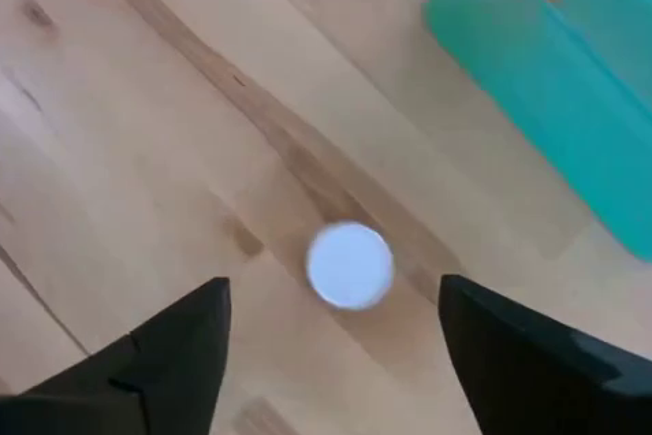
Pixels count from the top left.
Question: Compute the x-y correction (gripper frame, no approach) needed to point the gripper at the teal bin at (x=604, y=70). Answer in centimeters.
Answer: 8.6 centimeters to the right, 5.2 centimeters up

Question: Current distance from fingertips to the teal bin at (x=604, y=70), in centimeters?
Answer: 11.4 centimeters

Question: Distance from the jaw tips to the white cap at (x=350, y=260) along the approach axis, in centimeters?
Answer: 2.7 centimeters

